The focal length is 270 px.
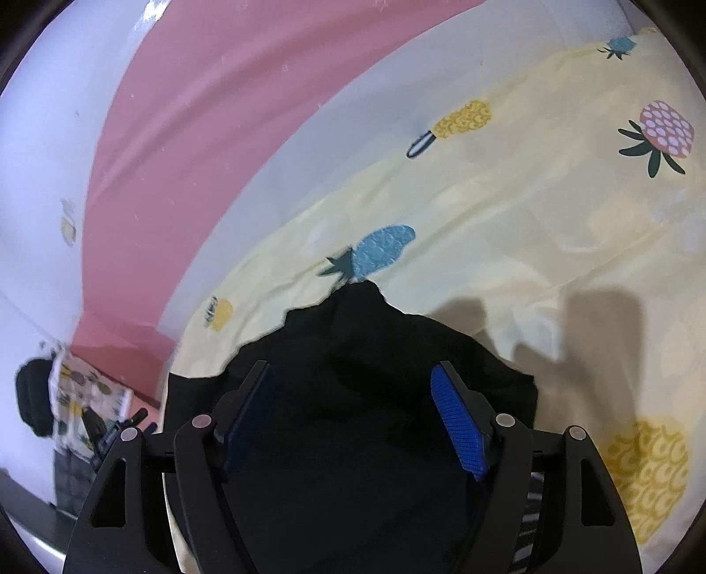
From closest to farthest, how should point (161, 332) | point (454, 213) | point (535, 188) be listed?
1. point (535, 188)
2. point (454, 213)
3. point (161, 332)

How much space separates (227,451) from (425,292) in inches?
10.39

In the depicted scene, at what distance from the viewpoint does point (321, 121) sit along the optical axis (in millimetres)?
437

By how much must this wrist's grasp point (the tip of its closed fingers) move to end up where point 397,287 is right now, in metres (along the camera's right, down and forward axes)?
(0.055, -0.049, 0.196)

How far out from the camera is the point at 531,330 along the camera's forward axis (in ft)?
0.625

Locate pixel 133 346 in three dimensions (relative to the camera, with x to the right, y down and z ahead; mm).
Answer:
(-1215, 272, 1143)

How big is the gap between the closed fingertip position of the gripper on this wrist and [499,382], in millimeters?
117

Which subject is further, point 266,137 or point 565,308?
point 266,137

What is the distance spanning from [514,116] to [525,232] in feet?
0.793

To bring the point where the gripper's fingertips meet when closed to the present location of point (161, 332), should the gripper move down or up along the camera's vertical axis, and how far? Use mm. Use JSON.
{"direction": "down", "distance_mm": 125}

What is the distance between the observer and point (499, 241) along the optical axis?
25.3 cm

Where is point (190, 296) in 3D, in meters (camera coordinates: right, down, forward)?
(-0.559, -0.002, 0.835)

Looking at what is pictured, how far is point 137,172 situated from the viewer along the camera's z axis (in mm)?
477

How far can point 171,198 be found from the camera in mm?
551

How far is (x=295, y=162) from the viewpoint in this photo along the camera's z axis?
0.505m

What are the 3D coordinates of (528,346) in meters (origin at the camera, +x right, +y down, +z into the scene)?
(0.146, 0.040, 0.187)

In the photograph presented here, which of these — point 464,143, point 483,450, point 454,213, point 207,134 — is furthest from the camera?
point 207,134

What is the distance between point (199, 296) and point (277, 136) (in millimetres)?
612

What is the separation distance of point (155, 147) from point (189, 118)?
0.123 metres

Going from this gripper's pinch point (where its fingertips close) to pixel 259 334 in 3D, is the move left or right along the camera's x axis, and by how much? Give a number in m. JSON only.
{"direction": "left", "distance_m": 0.178}

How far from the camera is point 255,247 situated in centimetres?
67.5

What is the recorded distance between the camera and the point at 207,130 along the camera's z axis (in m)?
0.434

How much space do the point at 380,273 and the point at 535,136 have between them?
11.95 inches

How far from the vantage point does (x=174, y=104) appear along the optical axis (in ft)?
1.221

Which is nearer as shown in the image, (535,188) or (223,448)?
(223,448)

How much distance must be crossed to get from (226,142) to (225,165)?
0.184 feet

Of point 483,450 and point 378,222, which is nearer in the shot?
point 483,450
